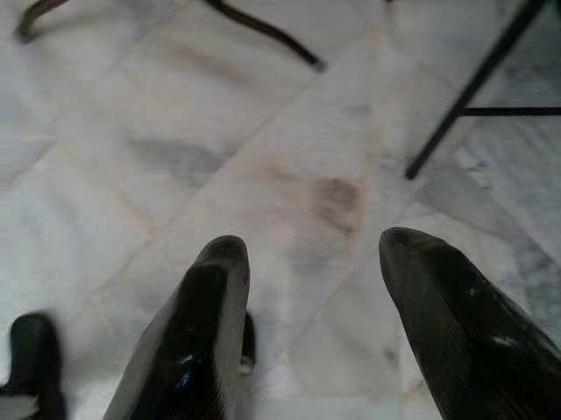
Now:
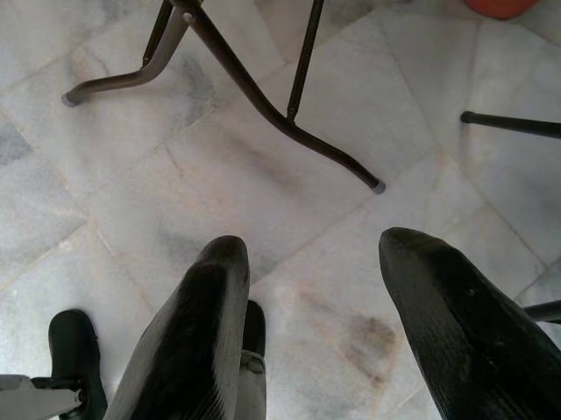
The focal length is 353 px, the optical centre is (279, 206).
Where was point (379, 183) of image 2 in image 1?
[319, 63]
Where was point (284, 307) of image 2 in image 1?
[253, 183]
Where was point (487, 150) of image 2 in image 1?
[414, 22]
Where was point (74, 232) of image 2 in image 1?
[47, 152]
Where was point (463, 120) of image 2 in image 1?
[386, 0]
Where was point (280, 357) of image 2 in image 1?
[257, 226]
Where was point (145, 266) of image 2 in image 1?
[119, 169]
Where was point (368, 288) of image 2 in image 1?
[326, 154]
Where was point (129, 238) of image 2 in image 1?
[100, 148]
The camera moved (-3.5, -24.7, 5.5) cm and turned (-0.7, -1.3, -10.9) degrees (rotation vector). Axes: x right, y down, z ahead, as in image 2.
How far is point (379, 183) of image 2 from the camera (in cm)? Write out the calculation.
Match in image 1: (319, 63)
Lens distortion: small
Corrected for the turn = (319, 63) rotated by (0.7, 1.3, 10.9) degrees = (354, 68)
Shift in y = 68 - 183 = -115 px
Pixels from centre = 68 - 206 = -138 px
Depth = (focal length · move down - pixels from centre · move ahead) / shift = (353 · (-24.7) - (-138) · 5.5) / (-115) = (-8719.1 - (-759)) / (-115) = -7960.1 / (-115) = 69.2 cm
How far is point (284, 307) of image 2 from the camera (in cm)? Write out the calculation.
Match in image 1: (253, 183)
Lens distortion: small
Corrected for the turn = (253, 183) rotated by (0.7, 1.3, 10.9) degrees = (266, 175)
Shift in y = 175 - 307 = -132 px
Pixels from centre = 175 - 206 = -31 px
Depth = (focal length · move down - pixels from centre · move ahead) / shift = (353 · (-24.7) - (-31) · 5.5) / (-132) = (-8719.1 - (-170.5)) / (-132) = -8548.6 / (-132) = 64.8 cm
